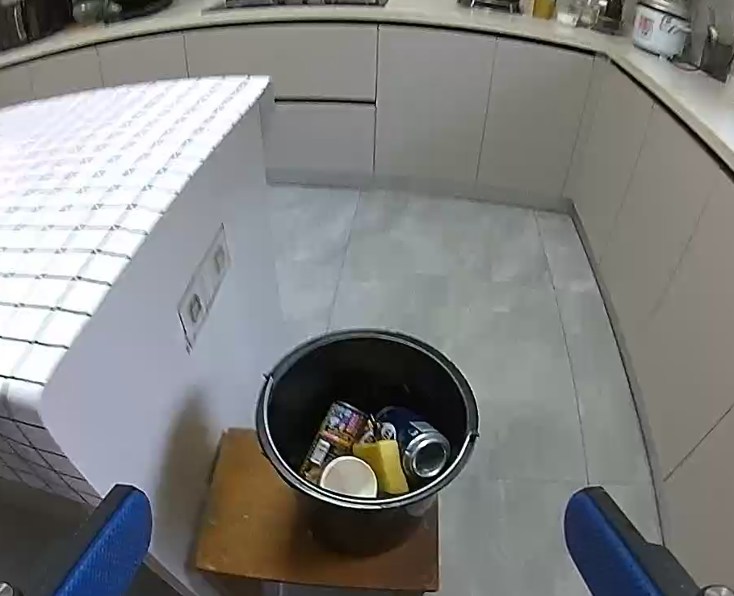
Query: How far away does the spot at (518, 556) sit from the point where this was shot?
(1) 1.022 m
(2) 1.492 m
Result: (1)
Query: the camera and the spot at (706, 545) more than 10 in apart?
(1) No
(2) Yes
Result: (2)
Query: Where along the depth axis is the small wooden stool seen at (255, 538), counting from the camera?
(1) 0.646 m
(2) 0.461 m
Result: (1)
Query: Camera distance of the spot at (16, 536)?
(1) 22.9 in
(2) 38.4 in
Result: (2)
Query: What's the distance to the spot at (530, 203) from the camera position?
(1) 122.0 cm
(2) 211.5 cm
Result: (2)
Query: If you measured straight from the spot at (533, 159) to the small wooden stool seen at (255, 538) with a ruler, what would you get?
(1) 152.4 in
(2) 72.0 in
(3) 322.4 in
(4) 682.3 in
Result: (2)
